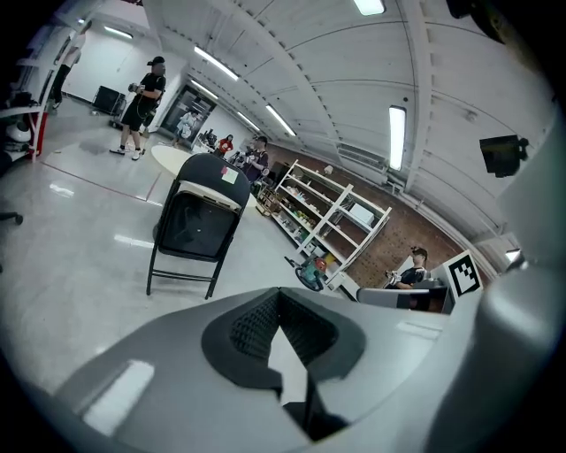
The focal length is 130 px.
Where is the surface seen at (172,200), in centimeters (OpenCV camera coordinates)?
(-54.9, -12.2, 57.2)

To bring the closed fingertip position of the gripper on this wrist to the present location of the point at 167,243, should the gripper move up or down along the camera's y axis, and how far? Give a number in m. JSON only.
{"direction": "down", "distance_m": 0.064}

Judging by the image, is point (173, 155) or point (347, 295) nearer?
point (173, 155)

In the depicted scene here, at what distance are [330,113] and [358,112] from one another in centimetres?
70.8

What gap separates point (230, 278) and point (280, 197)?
3.222 m

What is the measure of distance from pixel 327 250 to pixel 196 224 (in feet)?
9.543

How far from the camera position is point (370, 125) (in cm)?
185.7

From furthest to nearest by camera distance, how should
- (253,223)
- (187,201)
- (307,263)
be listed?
(253,223), (307,263), (187,201)

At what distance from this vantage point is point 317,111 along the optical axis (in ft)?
7.354

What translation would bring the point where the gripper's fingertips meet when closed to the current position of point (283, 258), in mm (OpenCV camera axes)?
(68, 581, 2281)

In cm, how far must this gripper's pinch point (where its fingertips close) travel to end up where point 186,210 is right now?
75.3

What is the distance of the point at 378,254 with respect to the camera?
8.652 feet

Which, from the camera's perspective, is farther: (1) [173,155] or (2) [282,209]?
(2) [282,209]

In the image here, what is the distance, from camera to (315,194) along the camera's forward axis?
3.514 m

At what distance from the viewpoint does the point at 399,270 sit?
183.4 centimetres

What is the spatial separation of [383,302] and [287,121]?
5.038 meters

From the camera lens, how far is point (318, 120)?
2821 millimetres

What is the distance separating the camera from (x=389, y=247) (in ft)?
8.253

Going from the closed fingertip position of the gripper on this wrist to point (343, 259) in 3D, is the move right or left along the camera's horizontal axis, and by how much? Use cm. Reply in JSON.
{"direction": "right", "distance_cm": 134.6}

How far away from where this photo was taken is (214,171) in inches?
27.11

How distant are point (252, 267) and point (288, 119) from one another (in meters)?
4.368

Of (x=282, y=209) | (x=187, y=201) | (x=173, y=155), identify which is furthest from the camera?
(x=282, y=209)

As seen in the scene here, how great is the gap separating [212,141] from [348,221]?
4549 millimetres

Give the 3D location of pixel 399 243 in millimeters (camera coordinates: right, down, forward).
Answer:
(2697, 443, 2395)

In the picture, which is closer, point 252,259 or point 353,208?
point 252,259

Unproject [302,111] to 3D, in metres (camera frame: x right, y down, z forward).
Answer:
(0.586, -2.913, 2.809)

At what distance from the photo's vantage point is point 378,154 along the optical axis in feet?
7.355
